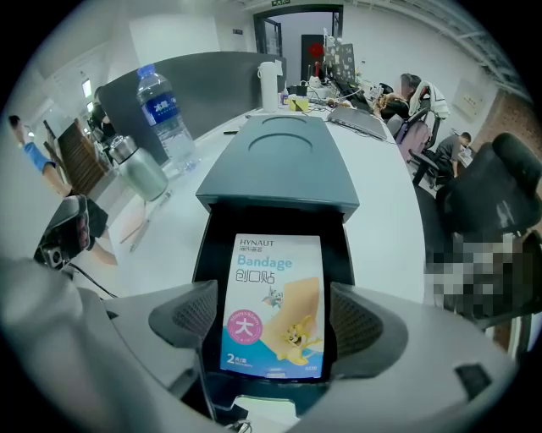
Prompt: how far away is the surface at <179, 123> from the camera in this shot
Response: Somewhere near 177 mm.

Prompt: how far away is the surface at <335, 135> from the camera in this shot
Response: Somewhere near 302 mm.

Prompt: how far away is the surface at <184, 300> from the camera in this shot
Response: Somewhere near 62 mm.

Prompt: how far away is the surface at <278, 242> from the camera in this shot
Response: Somewhere near 117 mm.

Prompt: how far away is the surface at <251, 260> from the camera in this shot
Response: Somewhere near 111 mm.

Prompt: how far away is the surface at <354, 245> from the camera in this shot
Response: Somewhere near 144 mm.

